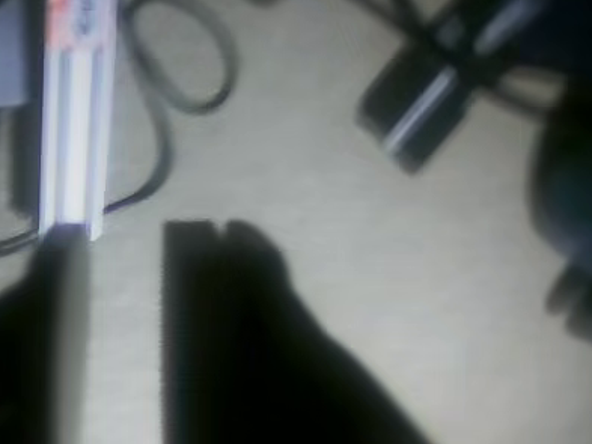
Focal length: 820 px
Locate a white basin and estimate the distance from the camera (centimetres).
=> no white basin visible
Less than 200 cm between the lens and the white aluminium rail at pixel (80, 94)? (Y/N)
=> Y
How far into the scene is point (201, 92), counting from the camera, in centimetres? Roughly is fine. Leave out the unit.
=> 80
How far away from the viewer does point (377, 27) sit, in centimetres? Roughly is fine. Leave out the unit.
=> 88
